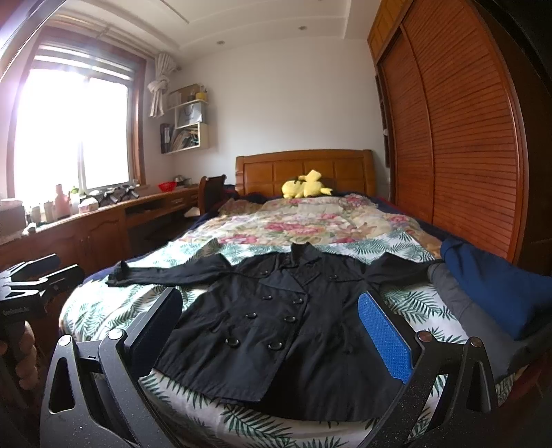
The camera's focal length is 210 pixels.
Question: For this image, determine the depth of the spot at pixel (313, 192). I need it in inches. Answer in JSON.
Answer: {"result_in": 73.9}

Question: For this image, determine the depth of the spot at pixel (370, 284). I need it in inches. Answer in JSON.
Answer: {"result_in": 20.0}

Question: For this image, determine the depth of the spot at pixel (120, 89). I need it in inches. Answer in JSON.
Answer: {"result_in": 57.0}

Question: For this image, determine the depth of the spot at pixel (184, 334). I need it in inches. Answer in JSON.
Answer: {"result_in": 14.1}

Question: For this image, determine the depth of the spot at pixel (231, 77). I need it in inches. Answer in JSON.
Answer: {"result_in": 78.7}

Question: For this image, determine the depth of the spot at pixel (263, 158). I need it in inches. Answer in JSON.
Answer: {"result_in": 84.6}

